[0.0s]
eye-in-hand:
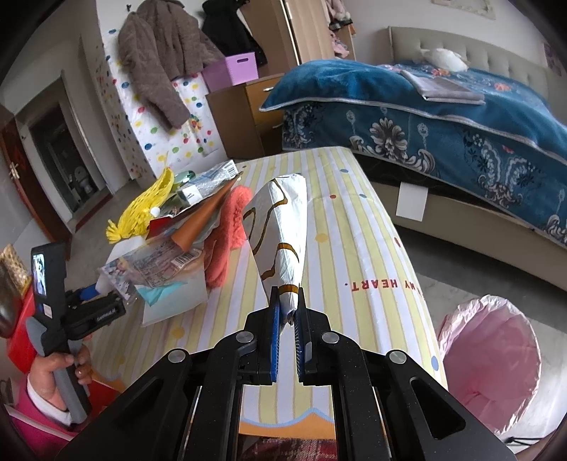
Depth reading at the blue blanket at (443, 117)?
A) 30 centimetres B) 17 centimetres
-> A)
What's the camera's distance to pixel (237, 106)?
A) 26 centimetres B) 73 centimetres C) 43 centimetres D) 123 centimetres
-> D)
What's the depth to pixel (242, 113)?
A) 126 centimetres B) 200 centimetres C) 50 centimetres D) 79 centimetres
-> A)
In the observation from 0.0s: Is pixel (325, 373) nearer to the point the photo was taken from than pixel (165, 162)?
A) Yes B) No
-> A)
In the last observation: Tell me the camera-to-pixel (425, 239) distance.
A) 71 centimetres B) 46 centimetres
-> A)
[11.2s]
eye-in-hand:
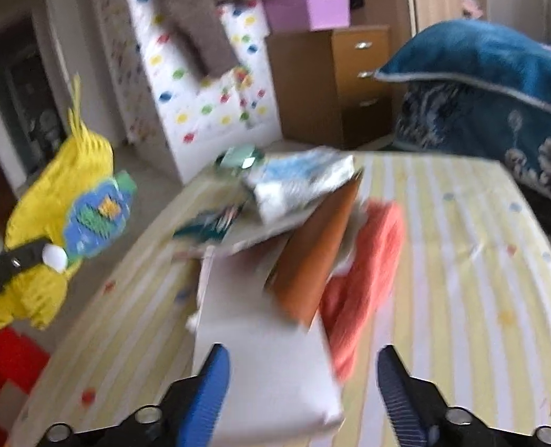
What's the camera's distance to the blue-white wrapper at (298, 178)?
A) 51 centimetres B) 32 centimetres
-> B)
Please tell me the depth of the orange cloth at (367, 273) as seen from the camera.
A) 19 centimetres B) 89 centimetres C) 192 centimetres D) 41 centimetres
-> A)
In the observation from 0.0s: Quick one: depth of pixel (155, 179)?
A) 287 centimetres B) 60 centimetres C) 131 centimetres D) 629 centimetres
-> C)
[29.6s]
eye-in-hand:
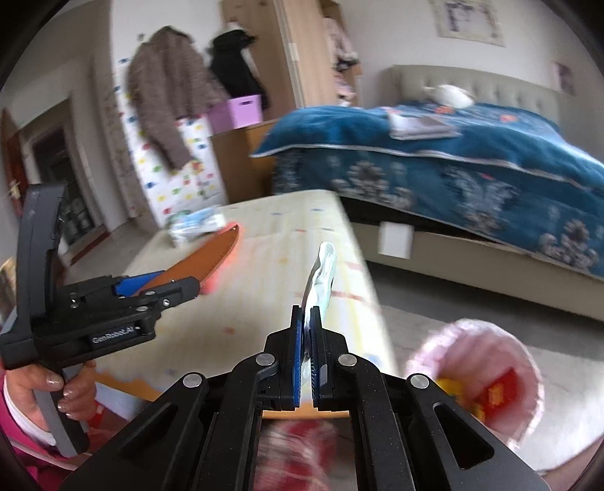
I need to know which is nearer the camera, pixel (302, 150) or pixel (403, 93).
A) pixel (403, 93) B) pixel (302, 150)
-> B)
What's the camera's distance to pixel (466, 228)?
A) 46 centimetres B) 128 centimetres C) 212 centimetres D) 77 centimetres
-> A)
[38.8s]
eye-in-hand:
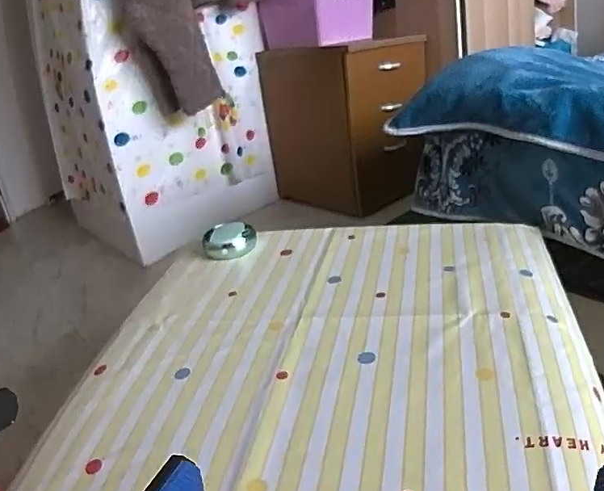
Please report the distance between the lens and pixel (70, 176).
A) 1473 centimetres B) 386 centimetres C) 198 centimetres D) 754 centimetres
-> C)
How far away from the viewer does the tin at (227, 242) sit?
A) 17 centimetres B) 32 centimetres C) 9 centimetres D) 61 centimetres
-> D)
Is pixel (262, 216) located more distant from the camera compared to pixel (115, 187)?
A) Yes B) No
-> A)
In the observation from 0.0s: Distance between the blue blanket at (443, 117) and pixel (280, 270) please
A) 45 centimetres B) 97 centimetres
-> A)
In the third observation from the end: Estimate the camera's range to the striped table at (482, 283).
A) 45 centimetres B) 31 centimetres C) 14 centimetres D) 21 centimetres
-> D)
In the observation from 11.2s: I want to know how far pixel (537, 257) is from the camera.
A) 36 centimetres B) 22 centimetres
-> B)
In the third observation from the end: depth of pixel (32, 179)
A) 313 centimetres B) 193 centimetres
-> A)
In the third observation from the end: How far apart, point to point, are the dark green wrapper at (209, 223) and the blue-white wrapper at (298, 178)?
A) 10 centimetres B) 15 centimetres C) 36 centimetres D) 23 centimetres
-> A)
